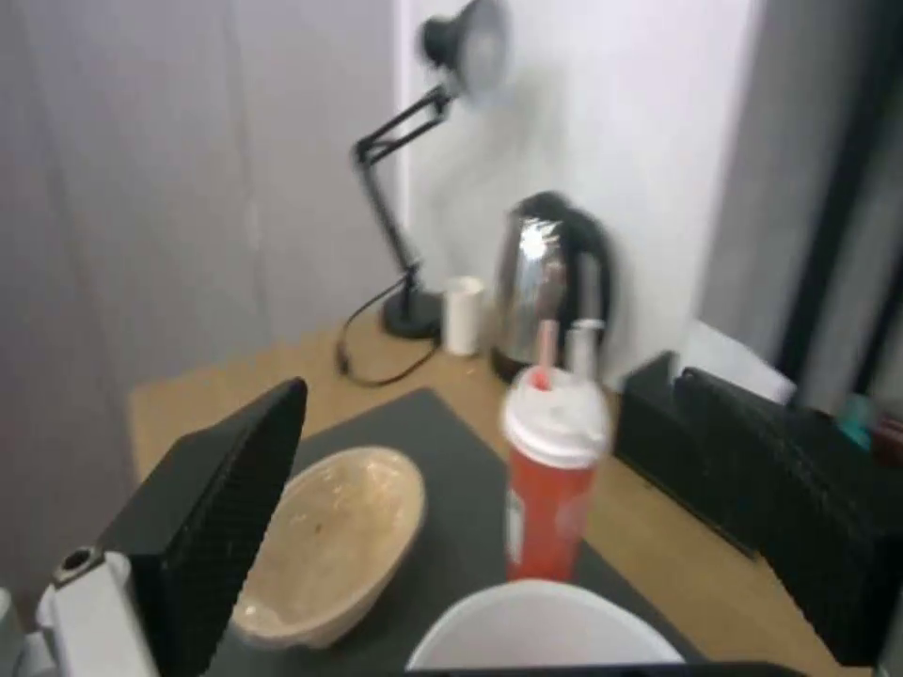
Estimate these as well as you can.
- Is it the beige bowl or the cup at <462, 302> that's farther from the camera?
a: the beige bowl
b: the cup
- b: the cup
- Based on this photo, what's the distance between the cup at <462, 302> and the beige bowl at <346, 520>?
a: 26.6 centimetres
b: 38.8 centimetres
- b: 38.8 centimetres
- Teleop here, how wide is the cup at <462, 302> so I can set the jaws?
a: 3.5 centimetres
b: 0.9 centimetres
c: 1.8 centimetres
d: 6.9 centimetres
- d: 6.9 centimetres
